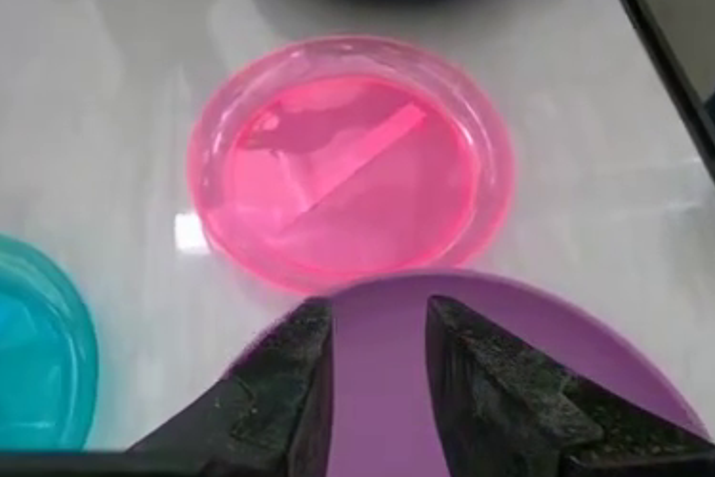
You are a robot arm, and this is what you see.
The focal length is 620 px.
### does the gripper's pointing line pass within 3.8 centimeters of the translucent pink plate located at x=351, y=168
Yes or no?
yes

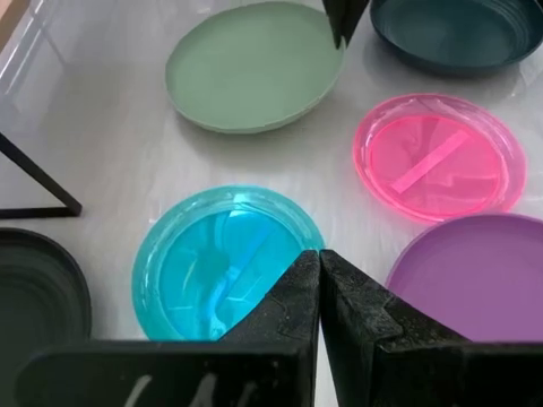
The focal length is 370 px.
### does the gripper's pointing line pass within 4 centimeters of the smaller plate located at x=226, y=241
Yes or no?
no

